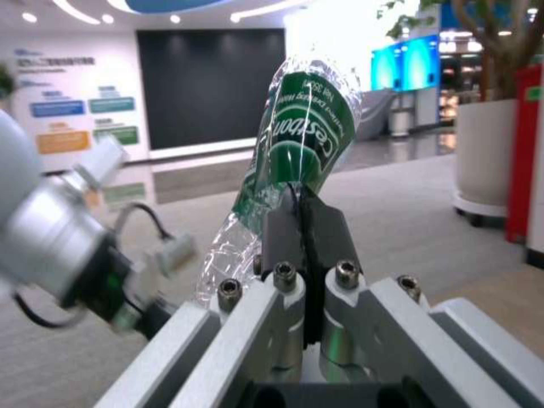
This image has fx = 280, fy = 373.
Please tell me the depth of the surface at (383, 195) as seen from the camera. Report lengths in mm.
Approx. 2335 mm

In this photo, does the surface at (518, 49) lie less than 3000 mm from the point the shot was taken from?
Yes

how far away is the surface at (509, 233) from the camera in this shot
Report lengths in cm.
Approx. 132.6 cm

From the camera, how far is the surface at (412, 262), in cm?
Approx. 125.6 cm

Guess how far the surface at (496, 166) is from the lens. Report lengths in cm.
Approx. 142.5 cm

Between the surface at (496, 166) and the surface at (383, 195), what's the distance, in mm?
Approx. 941 mm

